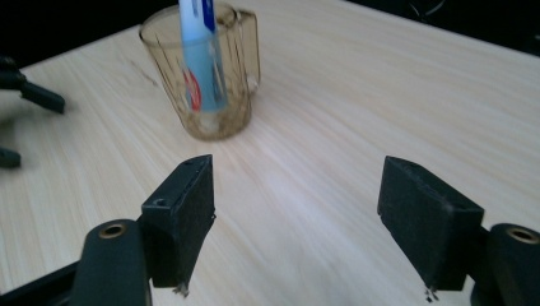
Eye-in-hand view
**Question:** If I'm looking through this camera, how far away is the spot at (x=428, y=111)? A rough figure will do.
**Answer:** Estimated at 26 centimeters.

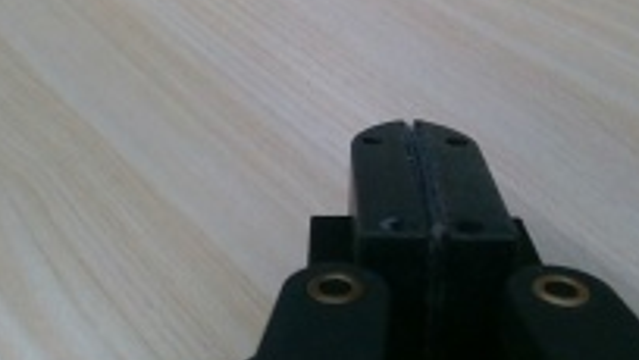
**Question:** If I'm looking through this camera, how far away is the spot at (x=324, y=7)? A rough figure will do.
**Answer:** Estimated at 18 centimeters.

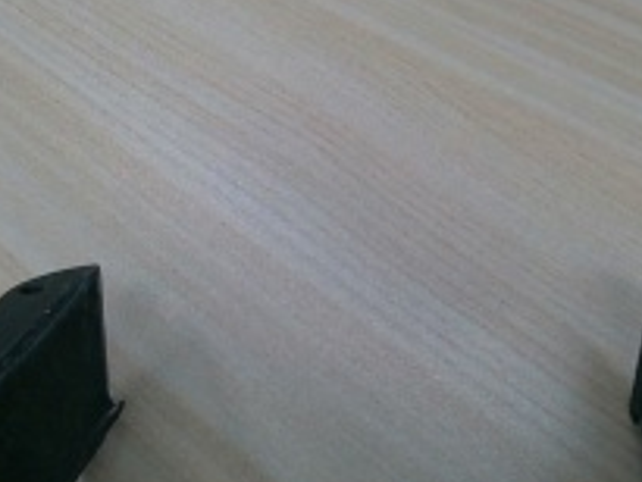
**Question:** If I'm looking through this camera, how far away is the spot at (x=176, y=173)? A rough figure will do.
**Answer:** Estimated at 12 centimeters.

